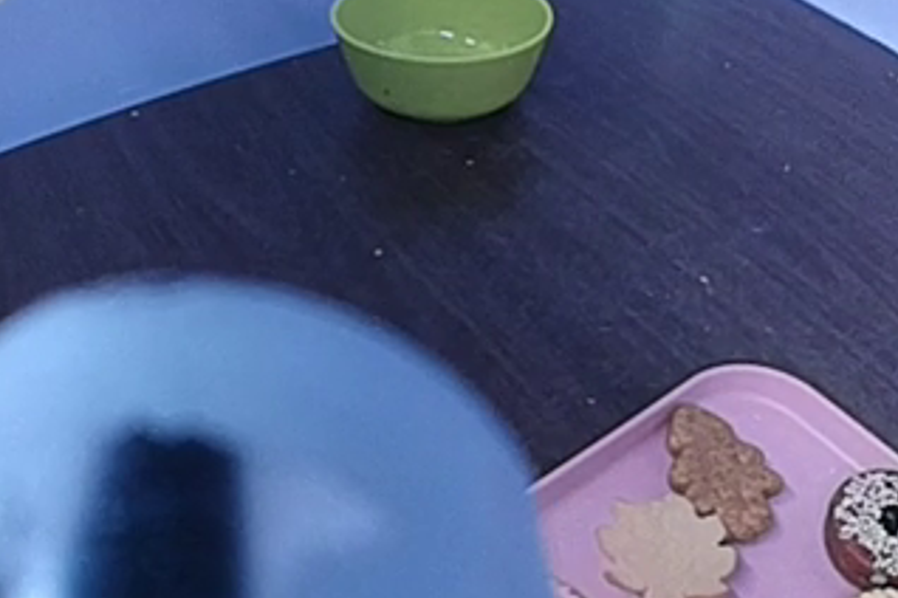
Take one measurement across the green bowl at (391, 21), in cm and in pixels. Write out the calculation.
Physical size ~ 9.8 cm
Opposite edges: (340, 45), (543, 45)
Size in pixels = 543 - 340 = 203 px
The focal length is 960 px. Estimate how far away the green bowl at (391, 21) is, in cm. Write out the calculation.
Distance = focal length * physical size / size in pixels = 960 * 9.8 / 203 = 46.3 cm
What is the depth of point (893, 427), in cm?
34.1
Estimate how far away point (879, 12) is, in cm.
59.4
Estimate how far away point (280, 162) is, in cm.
45.9
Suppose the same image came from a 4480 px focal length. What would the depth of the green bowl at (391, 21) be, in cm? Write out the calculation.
Distance = focal length * physical size / size in pixels = 4480 * 9.8 / 203 = 216.3 cm
